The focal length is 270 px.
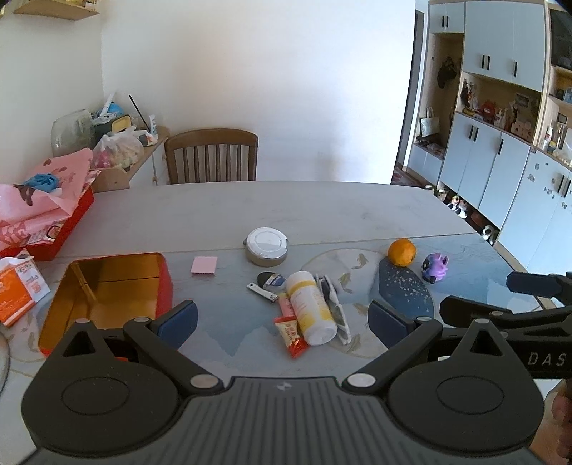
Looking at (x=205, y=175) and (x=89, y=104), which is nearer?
(x=89, y=104)

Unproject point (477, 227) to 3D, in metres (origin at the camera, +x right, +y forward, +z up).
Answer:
(1.876, 2.079, 0.102)

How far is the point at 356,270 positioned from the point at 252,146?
0.922 m

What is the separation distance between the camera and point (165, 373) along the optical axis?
0.060 meters

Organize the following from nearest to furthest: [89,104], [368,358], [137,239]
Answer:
[368,358] < [137,239] < [89,104]

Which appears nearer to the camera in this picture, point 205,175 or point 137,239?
point 137,239

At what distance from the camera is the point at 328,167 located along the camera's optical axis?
1457 mm

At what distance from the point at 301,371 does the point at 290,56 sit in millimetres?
1287

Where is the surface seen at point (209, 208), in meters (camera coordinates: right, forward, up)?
(-0.174, 0.620, 0.071)

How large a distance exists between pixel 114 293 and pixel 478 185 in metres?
2.686

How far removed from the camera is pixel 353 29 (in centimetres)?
100.5

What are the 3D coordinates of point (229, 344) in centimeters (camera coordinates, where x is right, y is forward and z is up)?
(-7.2, 33.6, -14.3)

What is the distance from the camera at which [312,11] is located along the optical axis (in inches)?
36.85

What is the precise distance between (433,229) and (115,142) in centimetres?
98.0

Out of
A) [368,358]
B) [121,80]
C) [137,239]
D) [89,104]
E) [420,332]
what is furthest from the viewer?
[121,80]

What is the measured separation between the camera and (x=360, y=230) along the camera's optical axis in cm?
57.8

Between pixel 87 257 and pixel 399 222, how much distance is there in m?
0.725

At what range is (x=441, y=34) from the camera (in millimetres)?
2002

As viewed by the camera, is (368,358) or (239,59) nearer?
(368,358)

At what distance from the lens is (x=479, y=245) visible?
0.557 m

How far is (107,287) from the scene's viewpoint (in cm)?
38.5

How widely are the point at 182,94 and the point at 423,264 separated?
123.1 centimetres

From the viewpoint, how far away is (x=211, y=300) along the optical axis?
398mm
